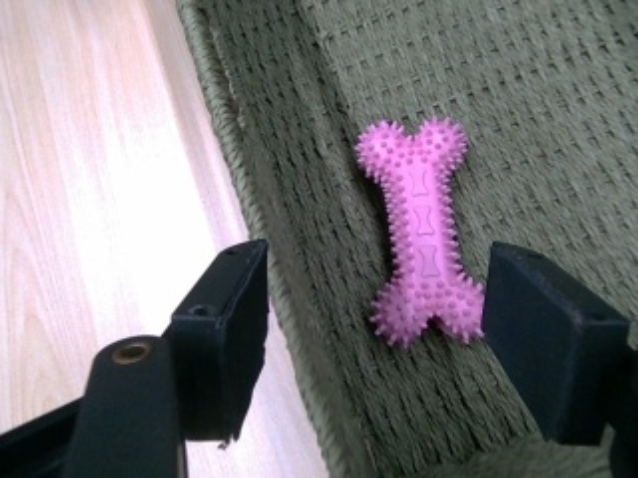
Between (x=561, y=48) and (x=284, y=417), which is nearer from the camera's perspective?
(x=284, y=417)

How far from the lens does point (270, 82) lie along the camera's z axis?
27.7 centimetres

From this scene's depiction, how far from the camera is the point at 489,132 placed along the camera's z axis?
249mm

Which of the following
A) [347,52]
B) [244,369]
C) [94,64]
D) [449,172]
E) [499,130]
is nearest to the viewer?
[244,369]

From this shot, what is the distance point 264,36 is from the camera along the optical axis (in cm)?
28.6

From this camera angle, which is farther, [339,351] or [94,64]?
[94,64]

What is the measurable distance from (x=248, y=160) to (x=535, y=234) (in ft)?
0.56

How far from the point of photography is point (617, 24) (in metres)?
0.25

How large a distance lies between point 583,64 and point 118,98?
29.6 centimetres

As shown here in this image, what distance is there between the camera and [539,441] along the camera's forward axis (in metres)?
0.20

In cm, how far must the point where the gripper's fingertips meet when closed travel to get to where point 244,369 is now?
4.4

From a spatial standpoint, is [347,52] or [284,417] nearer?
[284,417]

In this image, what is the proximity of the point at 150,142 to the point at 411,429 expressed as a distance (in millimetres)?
232

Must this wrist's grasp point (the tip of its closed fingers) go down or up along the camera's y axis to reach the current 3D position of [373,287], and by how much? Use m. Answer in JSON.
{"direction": "down", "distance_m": 0.020}

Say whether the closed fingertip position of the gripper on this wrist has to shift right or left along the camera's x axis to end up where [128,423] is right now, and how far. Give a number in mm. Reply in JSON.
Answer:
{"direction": "left", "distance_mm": 36}

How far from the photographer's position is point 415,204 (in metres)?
0.21

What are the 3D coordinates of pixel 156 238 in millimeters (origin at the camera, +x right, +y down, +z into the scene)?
(-98, -1, 267)

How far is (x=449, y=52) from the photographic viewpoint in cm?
26.6

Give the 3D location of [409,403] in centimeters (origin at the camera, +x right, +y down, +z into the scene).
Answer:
(4.6, 8.4, 21.8)

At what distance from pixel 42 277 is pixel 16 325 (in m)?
0.03

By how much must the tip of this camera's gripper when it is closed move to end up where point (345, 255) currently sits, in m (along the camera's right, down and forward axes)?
(0.002, 0.003, 0.131)

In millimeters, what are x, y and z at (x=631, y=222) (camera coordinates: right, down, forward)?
(168, -9, 226)

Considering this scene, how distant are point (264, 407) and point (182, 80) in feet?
0.70

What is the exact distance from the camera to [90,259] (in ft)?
0.88

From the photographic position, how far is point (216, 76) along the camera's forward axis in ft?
0.48

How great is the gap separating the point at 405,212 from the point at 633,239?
12.6 centimetres

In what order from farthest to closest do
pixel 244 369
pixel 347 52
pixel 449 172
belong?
pixel 347 52 → pixel 449 172 → pixel 244 369
